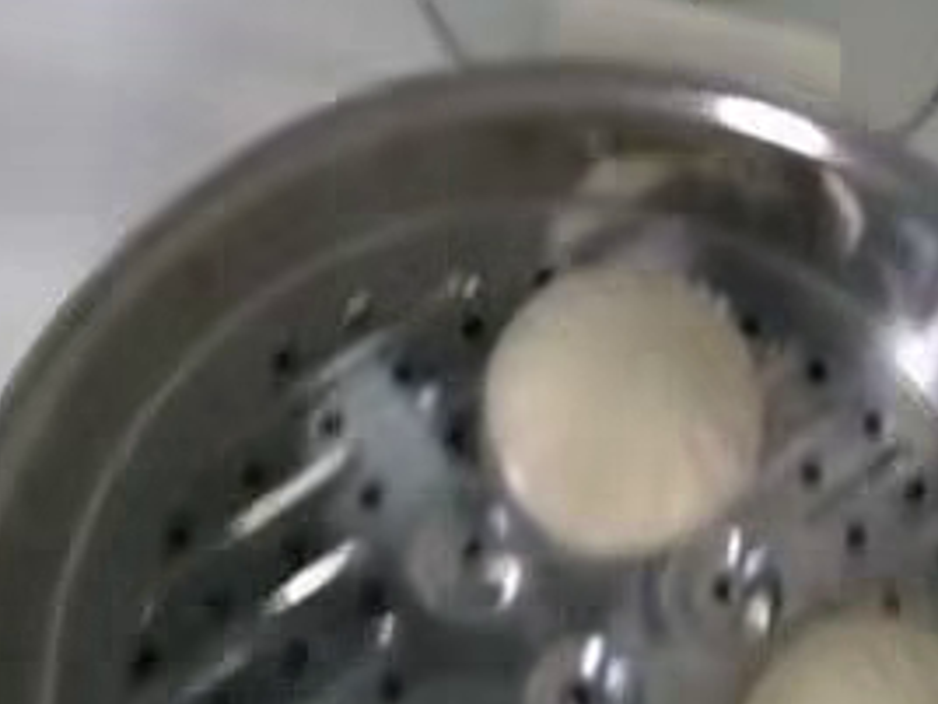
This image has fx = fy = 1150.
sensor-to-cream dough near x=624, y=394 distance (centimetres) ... 29.6
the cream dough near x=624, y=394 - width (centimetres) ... 7.5
